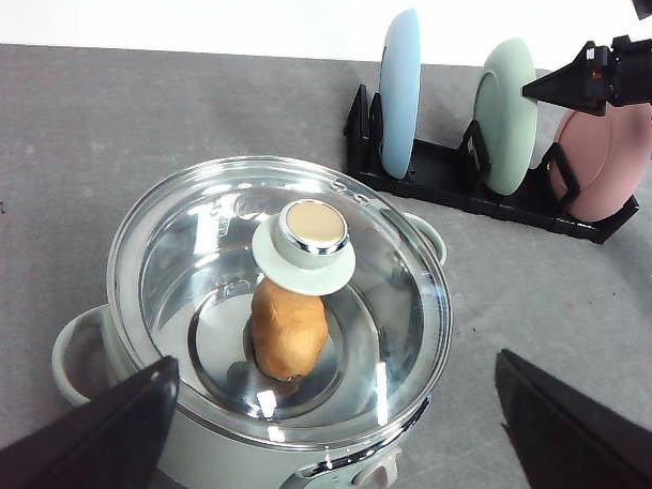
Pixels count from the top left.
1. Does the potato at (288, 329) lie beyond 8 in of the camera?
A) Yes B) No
A
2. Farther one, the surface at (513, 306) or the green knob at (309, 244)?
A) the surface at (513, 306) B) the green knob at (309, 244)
A
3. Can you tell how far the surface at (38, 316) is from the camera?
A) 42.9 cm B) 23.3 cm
A
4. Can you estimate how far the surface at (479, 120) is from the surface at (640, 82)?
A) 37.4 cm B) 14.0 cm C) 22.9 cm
C
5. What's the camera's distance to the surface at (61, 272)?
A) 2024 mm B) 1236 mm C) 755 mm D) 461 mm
D
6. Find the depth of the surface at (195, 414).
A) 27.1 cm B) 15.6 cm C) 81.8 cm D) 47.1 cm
A
